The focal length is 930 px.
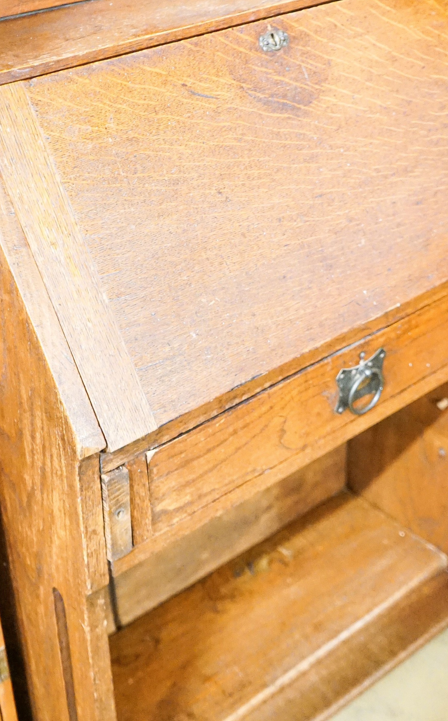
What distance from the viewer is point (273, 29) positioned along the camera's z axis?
3.92 feet

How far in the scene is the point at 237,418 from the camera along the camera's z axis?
1.08m

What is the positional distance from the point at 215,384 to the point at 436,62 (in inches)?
25.9

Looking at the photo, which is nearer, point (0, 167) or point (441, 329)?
point (0, 167)

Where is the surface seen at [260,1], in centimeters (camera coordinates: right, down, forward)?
(5, -46, 120)

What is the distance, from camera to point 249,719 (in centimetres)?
160

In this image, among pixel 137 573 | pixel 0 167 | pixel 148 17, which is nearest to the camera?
pixel 0 167

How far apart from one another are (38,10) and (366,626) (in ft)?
4.06

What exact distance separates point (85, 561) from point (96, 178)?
1.39 ft

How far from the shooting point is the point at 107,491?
38.8 inches

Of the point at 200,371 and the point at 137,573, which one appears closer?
the point at 200,371

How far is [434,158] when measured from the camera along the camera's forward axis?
4.36 ft

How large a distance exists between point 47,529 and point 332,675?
0.80 metres

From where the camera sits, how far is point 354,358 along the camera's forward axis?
3.94ft

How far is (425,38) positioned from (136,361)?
0.72 metres

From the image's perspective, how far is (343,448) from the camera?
207cm

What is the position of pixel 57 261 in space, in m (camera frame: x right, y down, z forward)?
(-0.17, -0.10, 0.96)

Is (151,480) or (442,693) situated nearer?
(151,480)

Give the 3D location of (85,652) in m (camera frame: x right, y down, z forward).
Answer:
(-0.17, 0.35, 1.12)

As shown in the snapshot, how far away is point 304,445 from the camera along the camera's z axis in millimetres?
1200

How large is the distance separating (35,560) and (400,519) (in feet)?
3.45

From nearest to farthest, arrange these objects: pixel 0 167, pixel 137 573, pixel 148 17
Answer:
pixel 0 167 < pixel 148 17 < pixel 137 573

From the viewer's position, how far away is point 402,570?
6.23ft
